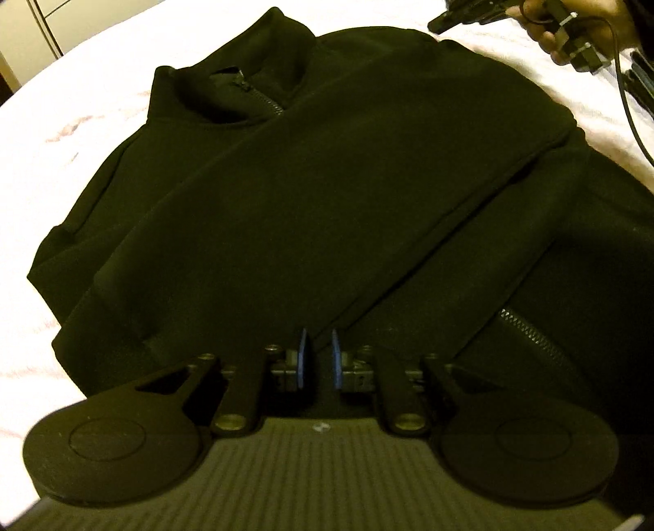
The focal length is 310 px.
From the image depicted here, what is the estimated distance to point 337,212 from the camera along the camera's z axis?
0.167 m

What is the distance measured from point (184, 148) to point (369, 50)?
200 millimetres

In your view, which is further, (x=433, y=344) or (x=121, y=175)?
(x=121, y=175)

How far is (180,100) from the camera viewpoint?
0.765ft

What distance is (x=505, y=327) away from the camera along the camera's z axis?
141 mm

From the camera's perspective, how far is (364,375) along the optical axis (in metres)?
0.102

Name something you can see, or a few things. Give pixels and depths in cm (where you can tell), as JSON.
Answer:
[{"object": "black zip-up jacket", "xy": [327, 196], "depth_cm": 17.1}, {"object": "cable", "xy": [626, 107]}, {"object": "bedspread", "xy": [82, 102]}]

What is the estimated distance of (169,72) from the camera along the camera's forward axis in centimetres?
23.0

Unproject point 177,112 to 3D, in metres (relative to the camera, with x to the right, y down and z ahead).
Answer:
(-0.135, -0.145, 0.229)

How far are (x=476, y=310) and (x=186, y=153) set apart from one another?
0.225 metres

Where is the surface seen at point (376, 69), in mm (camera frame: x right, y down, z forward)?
(41, -158, 200)

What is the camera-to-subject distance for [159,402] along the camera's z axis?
64 mm

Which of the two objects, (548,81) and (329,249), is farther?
(548,81)

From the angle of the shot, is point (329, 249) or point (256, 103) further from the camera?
point (256, 103)

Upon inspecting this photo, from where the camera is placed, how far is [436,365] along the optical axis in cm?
9.1

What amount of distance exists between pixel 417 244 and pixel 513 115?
0.160 m

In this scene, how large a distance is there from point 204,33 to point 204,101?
225 mm

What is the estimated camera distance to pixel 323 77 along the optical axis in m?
0.229
